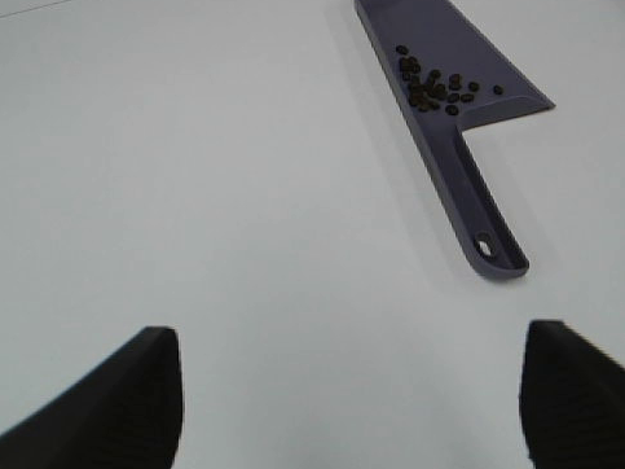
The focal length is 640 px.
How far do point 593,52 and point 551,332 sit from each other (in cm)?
46.6

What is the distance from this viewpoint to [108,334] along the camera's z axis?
410 mm

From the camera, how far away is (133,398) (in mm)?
99

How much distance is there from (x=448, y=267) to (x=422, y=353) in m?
0.06

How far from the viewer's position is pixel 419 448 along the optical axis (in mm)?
345

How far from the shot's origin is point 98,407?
0.09m

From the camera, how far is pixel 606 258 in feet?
1.30

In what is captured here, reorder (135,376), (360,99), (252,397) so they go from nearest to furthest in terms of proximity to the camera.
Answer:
(135,376) < (252,397) < (360,99)

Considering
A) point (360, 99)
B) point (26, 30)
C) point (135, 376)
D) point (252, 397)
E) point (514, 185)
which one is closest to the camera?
point (135, 376)

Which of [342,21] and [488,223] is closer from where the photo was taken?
[488,223]

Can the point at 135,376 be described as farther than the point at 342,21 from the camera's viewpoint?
No

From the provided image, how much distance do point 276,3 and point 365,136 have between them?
18.9 centimetres

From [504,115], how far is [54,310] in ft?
1.12

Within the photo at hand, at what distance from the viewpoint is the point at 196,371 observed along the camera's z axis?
38.9cm

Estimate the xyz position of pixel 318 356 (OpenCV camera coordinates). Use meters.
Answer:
(0.004, 0.072, 0.383)

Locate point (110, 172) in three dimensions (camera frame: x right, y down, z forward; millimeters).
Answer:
(-150, -46, 487)

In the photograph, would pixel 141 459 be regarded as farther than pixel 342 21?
No

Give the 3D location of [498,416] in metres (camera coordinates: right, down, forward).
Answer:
(0.101, 0.099, 0.349)

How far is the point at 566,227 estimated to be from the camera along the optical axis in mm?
414

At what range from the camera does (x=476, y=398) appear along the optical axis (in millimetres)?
356

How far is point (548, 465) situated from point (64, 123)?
494mm

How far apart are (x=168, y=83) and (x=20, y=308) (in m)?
0.21

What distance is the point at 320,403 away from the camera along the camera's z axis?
36.7 cm
